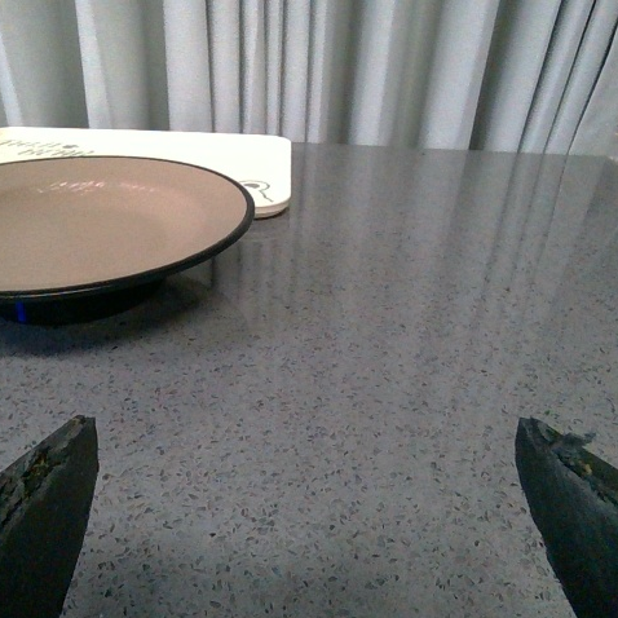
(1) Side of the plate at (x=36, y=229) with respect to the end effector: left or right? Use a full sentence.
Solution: With the gripper as reference, the plate at (x=36, y=229) sits to the left.
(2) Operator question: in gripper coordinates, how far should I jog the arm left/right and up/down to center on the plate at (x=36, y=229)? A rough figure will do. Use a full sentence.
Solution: The alignment correction needed for the plate at (x=36, y=229) in gripper coordinates is 6 in left and 2 in down.
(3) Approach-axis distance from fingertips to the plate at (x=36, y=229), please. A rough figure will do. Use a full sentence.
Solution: Counting only the direction the gripper points, the plate at (x=36, y=229) is ahead of the jaw tips by 9 in.
